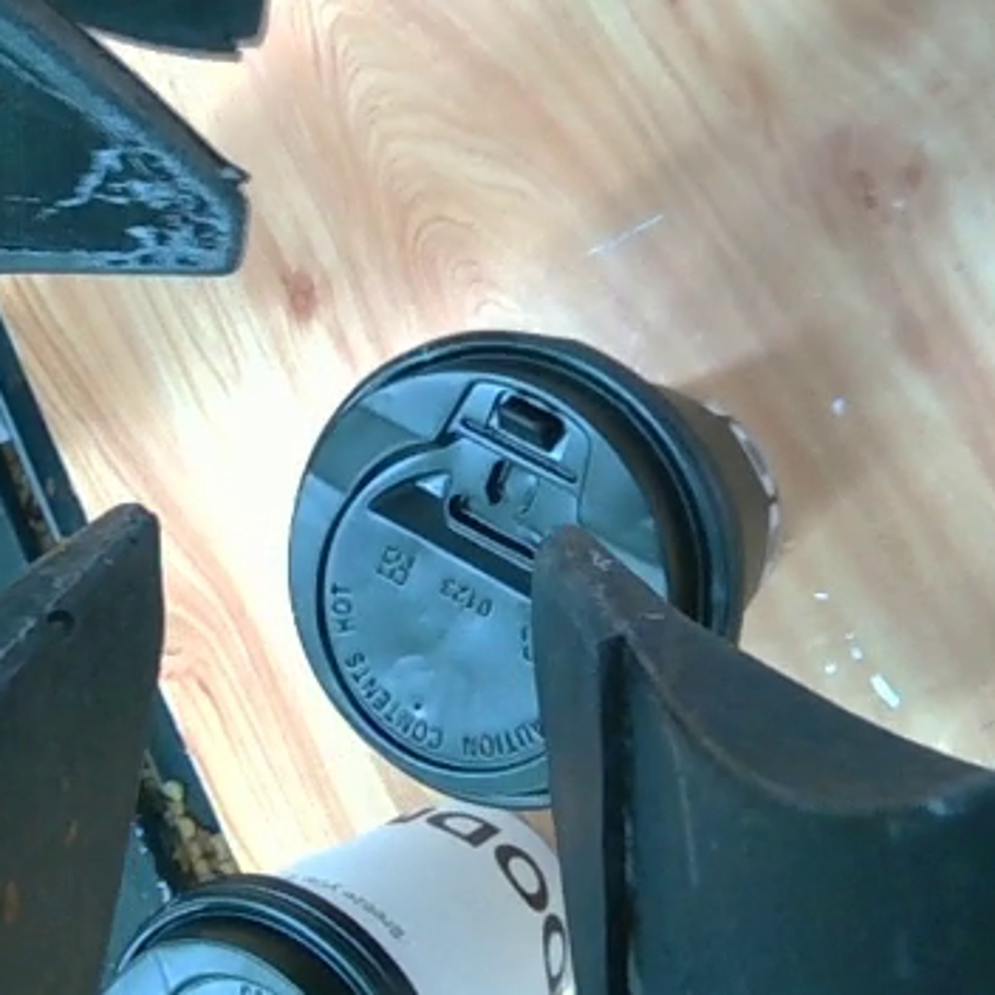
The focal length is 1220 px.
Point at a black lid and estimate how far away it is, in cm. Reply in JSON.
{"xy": [498, 439], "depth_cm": 21.4}
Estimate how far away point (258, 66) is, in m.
0.384
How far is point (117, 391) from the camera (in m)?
0.416
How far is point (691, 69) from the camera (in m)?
0.317
